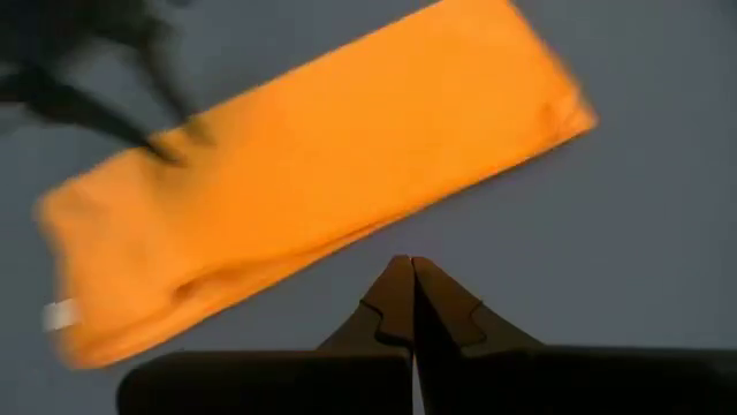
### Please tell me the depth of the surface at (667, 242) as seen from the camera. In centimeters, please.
Roughly 22.9 centimeters

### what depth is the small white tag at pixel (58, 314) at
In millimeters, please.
Roughly 293 millimeters

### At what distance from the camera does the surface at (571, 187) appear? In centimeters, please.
Roughly 25.5 centimeters

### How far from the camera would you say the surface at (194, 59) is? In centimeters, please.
Roughly 37.5 centimeters

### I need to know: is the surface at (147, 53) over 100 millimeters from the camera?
Yep

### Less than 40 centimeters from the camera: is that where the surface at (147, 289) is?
Yep

